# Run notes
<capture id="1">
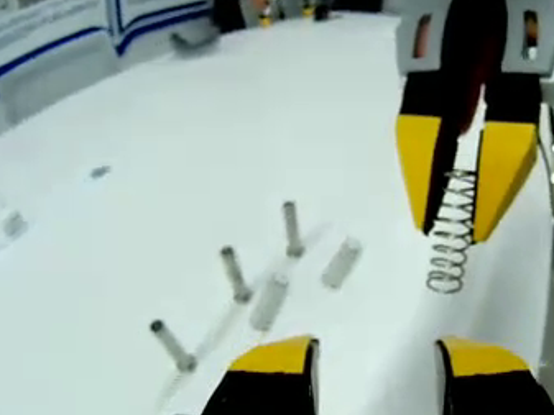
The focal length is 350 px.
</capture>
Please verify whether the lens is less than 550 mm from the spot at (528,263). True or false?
True.
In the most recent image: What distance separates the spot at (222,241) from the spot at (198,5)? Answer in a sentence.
The Euclidean distance from the spot at (222,241) to the spot at (198,5) measures 2509 mm.
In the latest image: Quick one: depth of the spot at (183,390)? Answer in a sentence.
The camera sees the spot at (183,390) at a depth of 233 mm.
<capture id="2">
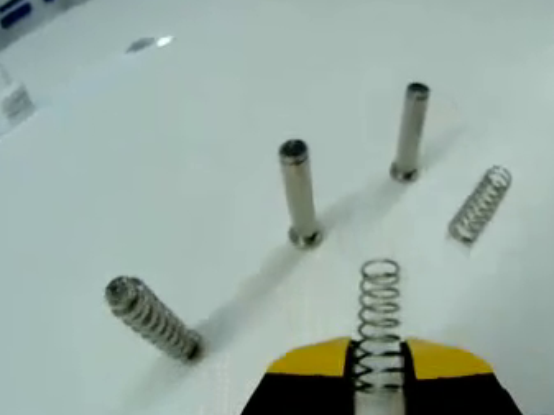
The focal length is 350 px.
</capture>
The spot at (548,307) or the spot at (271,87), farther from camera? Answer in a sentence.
Seen from the camera, of the spot at (548,307) and the spot at (271,87) the further one is the spot at (271,87).
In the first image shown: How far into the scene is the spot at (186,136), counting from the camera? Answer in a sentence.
Relative to the camera, the spot at (186,136) sits at a depth of 557 mm.
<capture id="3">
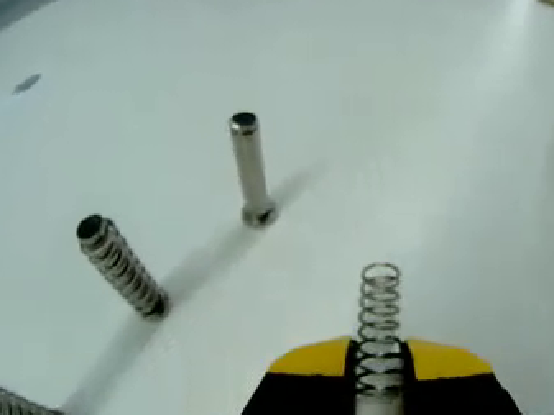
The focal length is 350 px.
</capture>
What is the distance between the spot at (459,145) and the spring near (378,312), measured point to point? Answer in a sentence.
A straight line from the spot at (459,145) to the spring near (378,312) would be 128 mm long.
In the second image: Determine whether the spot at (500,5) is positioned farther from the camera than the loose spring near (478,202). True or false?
True.
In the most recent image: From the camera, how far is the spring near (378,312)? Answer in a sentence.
The image puts the spring near (378,312) at a depth of 134 mm.
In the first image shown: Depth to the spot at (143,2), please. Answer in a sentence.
The z-distance from the camera to the spot at (143,2) is 1938 mm.
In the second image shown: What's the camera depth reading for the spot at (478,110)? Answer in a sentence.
From where the picture was taken, the spot at (478,110) is about 219 mm away.
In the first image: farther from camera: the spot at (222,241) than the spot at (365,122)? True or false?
False.
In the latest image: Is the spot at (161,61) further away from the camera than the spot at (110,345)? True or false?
True.
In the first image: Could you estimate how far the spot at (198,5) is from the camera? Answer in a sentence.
The distance from the camera to the spot at (198,5) is 2272 mm.
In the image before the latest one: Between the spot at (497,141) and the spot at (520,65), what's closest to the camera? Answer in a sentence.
Comparing how far the spot at (497,141) and the spot at (520,65) are from the camera, the nearer is the spot at (497,141).
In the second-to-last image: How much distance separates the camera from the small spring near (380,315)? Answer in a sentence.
The small spring near (380,315) appears at a camera distance of 140 mm.
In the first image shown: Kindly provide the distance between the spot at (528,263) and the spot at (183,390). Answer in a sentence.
The segment joining the spot at (528,263) and the spot at (183,390) has a length of 327 mm.
